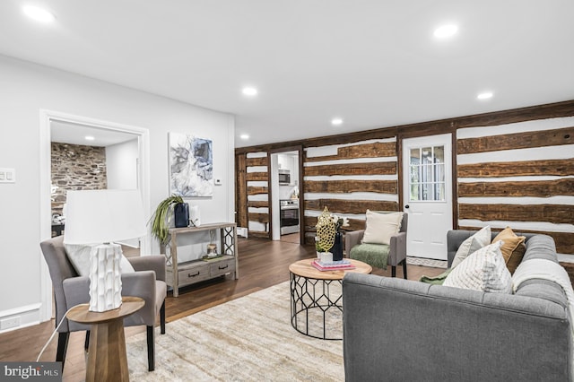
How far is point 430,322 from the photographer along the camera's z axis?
128cm

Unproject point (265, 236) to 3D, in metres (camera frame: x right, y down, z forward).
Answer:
(-0.51, 1.10, 7.64)

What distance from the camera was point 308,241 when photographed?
22.5 feet

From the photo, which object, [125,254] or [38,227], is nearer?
[38,227]

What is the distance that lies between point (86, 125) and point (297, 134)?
13.0 ft

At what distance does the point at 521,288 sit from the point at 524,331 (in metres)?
0.32

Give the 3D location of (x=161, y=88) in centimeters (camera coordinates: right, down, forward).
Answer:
(-140, -115, 352)

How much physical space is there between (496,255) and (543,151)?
4094mm

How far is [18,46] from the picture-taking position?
2512 millimetres

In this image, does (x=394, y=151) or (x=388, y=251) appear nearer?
(x=388, y=251)

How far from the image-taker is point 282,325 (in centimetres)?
271

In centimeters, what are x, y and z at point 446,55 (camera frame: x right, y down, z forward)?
(139, -119, 275)

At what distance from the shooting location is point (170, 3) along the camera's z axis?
1961mm

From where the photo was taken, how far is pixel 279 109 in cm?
451

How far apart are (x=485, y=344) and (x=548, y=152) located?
14.5 feet

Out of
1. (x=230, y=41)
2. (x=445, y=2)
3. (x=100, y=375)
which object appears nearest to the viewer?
(x=100, y=375)

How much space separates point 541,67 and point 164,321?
4189 millimetres

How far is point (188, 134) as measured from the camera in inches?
162

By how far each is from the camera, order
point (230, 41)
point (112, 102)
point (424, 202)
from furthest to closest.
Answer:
1. point (424, 202)
2. point (112, 102)
3. point (230, 41)

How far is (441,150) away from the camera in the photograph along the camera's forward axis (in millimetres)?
5219

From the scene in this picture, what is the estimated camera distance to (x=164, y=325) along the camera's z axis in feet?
8.54

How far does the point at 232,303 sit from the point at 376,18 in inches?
113

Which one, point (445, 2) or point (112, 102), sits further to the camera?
point (112, 102)
